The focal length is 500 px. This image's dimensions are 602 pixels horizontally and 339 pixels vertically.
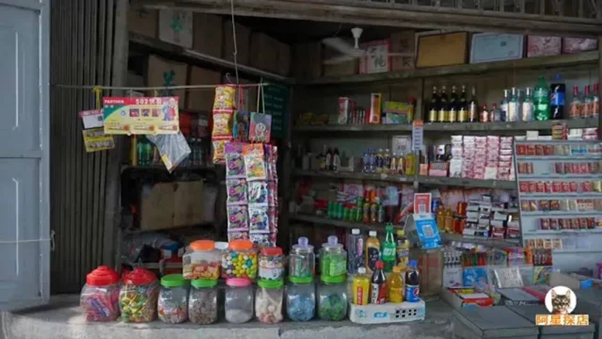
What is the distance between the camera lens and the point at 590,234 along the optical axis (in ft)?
11.7

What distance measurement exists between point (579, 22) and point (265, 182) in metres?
2.54

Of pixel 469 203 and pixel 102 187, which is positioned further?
pixel 469 203

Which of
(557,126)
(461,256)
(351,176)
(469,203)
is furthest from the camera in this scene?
(351,176)

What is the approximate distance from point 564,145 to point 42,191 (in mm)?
3485

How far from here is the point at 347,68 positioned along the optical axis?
18.3ft

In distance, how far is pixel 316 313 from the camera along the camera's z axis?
8.84 feet

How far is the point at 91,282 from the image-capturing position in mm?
2602

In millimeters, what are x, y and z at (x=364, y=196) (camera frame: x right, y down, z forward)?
(721, 301, 5605)

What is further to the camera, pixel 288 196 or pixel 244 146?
pixel 288 196

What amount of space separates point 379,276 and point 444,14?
176 centimetres

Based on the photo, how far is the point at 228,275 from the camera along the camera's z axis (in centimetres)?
270

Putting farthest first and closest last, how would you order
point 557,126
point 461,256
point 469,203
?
point 469,203 → point 557,126 → point 461,256

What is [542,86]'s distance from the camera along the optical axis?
421cm

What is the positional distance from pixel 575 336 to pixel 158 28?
357 centimetres

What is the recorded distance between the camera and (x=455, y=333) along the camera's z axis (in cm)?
241

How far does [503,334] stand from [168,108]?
82.5 inches

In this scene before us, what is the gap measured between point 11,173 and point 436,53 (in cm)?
379

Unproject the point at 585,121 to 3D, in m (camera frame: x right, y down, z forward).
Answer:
(2.23, -0.38, 3.88)

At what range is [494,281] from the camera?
3.03m

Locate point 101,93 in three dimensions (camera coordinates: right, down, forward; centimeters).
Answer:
(-120, -46, 299)

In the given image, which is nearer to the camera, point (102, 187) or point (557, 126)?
point (102, 187)

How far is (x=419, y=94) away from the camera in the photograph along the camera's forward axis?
16.7ft
